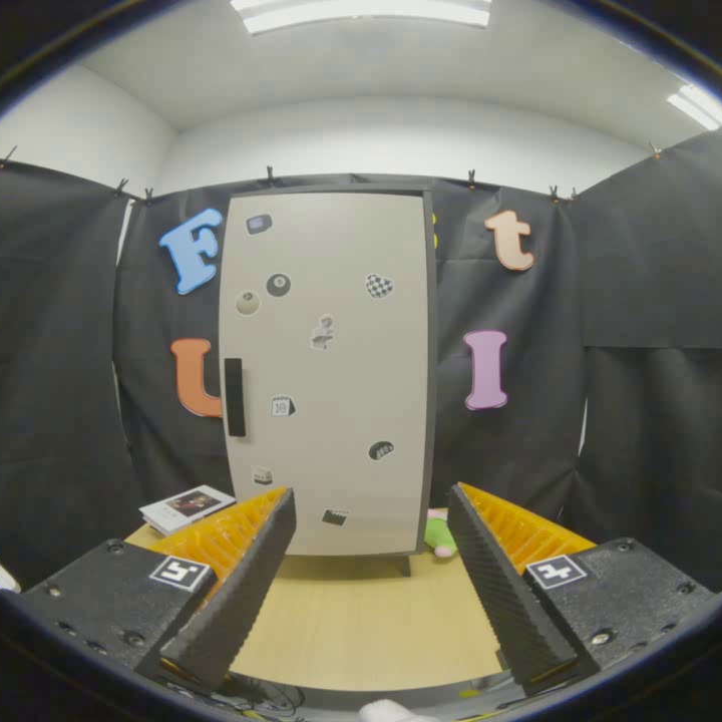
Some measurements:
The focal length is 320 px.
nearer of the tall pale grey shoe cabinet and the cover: the tall pale grey shoe cabinet
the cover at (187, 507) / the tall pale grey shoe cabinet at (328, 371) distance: 653 millimeters
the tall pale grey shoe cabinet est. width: 381 millimeters
